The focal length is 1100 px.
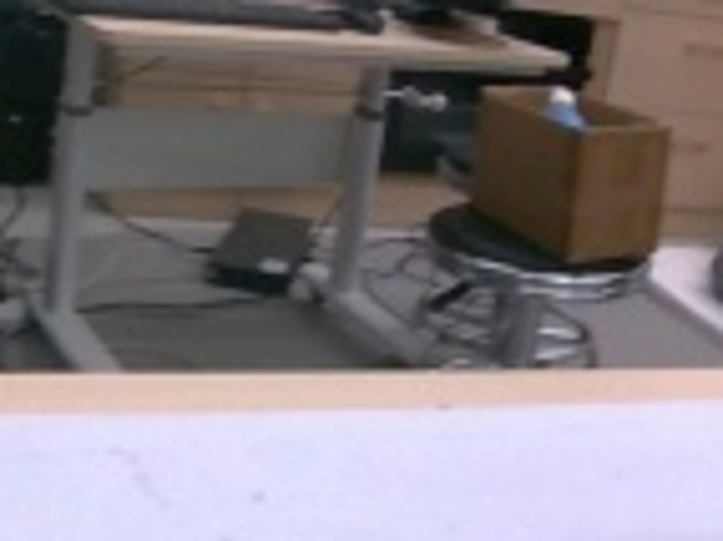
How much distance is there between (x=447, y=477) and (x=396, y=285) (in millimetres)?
2024

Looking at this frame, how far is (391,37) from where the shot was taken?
166.4cm

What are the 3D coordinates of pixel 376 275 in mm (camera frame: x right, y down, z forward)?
(34, 7, 2507)

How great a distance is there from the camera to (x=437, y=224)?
1569 millimetres

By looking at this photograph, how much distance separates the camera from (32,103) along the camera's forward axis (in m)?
2.74

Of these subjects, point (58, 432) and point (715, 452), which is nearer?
point (58, 432)

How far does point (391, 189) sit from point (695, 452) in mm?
2358

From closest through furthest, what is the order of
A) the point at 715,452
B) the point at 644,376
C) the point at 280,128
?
the point at 715,452 → the point at 644,376 → the point at 280,128

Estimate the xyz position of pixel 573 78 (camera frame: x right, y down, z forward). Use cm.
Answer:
(59.3, -53.9, 303.5)

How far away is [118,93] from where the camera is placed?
2.66m

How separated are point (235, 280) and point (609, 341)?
0.82m

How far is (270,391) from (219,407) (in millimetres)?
32

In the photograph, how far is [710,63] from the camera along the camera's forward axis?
3.04 meters

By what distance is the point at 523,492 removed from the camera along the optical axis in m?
0.44

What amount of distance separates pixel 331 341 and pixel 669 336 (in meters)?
0.81

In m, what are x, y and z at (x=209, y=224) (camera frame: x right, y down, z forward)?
(-0.380, -0.118, 2.763)

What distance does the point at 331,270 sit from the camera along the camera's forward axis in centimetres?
228.0

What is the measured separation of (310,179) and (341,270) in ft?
0.69

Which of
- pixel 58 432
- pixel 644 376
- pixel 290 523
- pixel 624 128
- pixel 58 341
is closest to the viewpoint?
pixel 290 523

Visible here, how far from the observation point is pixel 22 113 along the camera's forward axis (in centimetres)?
273.6

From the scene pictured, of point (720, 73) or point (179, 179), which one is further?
point (720, 73)

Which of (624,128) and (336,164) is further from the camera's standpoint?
(336,164)

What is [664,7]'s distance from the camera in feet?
9.67
